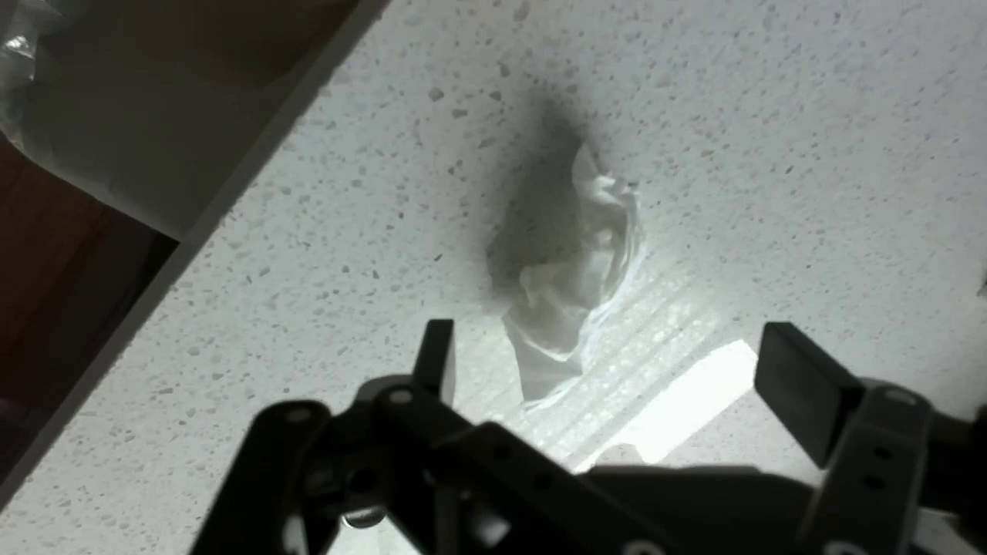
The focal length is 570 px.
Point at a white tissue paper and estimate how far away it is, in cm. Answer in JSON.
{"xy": [564, 305], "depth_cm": 20.9}
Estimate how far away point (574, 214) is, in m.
0.234
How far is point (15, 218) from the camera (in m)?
1.028
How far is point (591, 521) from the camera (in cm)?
7.4
